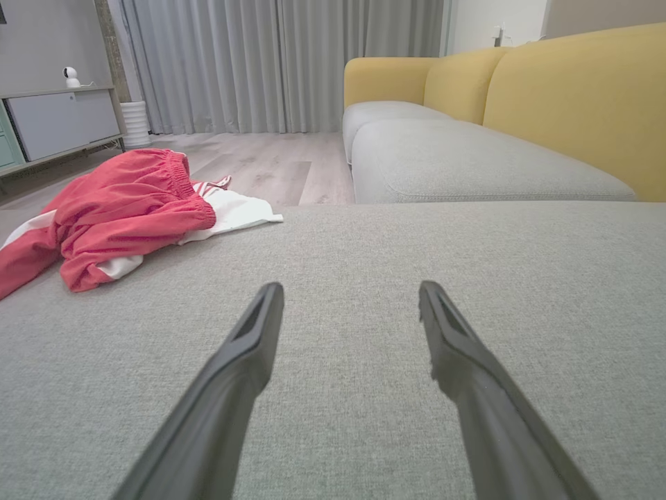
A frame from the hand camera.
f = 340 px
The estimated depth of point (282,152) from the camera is 272 centimetres.
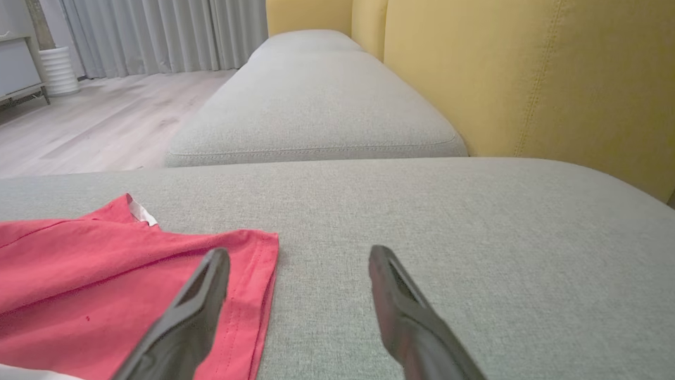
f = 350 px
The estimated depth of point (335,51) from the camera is 140 centimetres.
